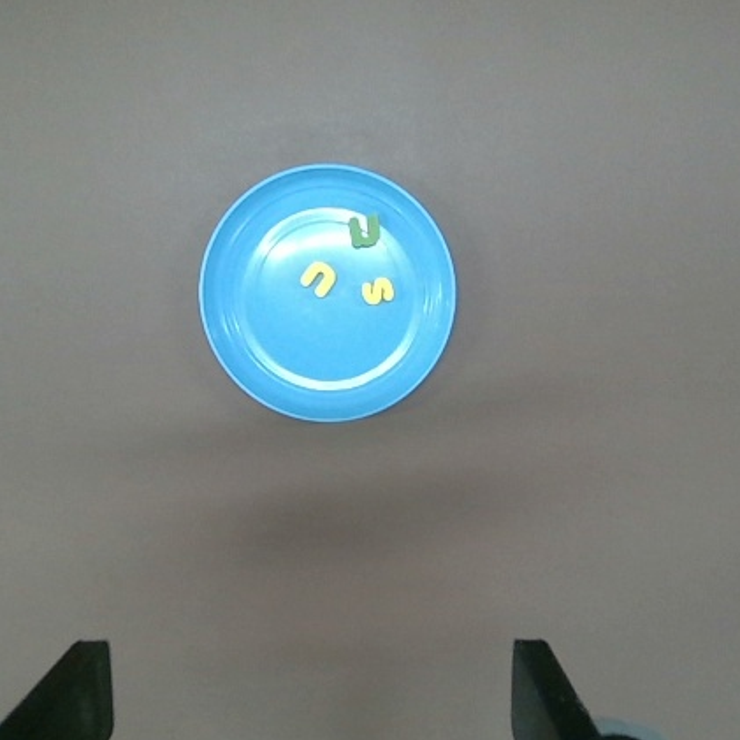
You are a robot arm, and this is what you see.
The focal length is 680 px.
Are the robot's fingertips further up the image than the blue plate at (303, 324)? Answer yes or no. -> no
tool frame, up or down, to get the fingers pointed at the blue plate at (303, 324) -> up
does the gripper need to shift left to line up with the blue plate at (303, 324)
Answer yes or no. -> yes
